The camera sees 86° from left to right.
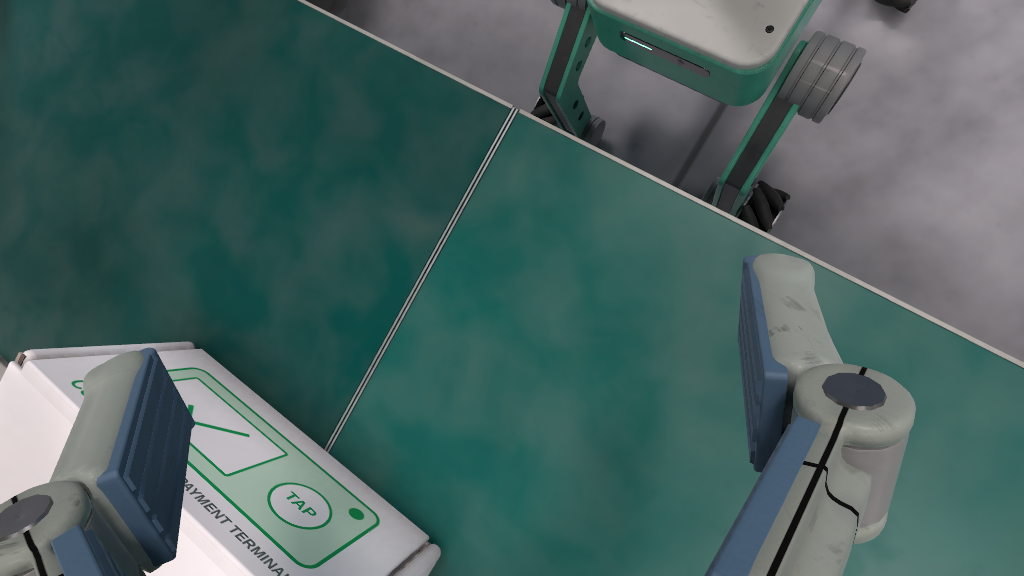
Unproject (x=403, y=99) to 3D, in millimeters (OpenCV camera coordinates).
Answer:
(-61, -107, 314)

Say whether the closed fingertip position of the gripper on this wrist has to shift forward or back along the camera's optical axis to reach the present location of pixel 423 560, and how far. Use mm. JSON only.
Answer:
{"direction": "forward", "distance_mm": 149}

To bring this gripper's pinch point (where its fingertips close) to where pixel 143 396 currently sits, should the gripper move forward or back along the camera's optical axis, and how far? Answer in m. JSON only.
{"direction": "back", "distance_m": 0.019}

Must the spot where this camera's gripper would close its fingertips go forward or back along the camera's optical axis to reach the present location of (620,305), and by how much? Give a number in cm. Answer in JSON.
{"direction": "forward", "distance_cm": 14.7}

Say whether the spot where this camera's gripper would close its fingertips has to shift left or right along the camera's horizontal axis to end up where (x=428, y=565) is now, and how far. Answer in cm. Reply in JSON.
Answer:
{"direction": "left", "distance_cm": 2.9}

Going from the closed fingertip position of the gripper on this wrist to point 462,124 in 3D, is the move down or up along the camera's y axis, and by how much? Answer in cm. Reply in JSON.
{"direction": "up", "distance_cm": 10.2}

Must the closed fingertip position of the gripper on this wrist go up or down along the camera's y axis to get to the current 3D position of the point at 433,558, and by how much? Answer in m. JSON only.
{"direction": "down", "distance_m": 0.125}

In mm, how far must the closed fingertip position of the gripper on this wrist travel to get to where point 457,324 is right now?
173

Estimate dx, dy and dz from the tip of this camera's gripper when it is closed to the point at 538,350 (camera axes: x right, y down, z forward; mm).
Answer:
(26, 20, 158)

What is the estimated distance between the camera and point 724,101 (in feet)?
2.29

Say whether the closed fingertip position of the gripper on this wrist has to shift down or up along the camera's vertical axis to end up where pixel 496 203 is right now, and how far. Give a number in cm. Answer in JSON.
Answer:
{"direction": "up", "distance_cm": 5.7}

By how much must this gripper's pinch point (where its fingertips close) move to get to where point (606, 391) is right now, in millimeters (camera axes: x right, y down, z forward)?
(59, 39, 147)

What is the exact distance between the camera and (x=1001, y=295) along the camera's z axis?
33.33 inches

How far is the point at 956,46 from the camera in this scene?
2.886 ft

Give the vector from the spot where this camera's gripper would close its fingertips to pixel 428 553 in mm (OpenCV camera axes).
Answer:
(-30, 122, 155)

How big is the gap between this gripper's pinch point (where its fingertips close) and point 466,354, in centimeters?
17.1

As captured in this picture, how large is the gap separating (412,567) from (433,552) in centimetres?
2.1

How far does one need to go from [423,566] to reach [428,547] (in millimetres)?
16

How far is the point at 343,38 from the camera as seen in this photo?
32.8 centimetres
